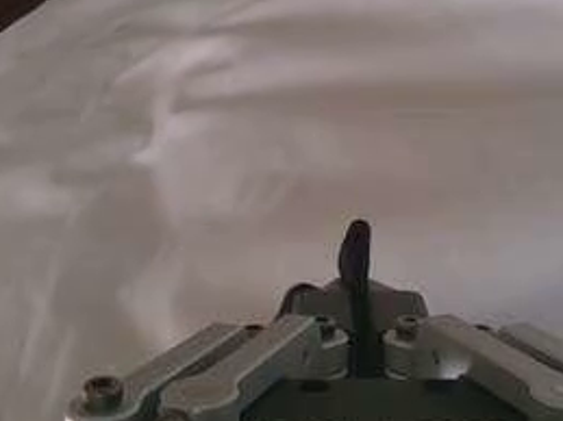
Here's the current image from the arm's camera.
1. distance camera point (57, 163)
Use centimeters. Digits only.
57.4
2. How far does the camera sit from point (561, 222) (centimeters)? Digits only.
25.8
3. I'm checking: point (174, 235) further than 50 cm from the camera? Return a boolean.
false
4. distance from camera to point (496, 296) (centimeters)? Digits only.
25.3
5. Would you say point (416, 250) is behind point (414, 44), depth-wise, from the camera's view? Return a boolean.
false
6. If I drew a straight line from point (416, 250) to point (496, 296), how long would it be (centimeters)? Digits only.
3.9
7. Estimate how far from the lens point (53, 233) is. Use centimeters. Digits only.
48.2
